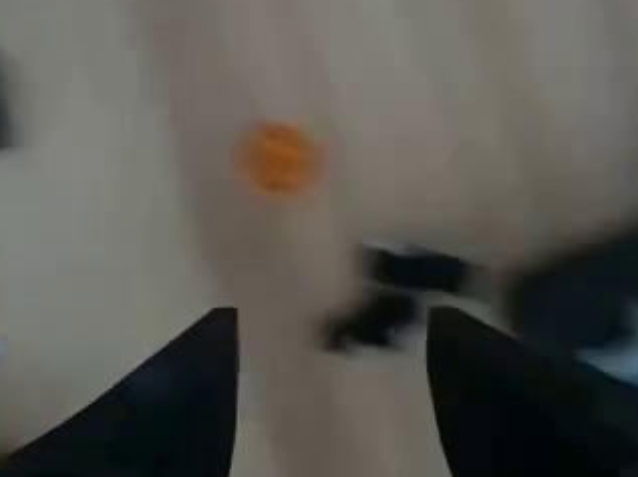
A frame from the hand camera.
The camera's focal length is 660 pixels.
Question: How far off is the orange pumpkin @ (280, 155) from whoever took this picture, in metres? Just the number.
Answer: 0.216

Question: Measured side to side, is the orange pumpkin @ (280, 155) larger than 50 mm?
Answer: no

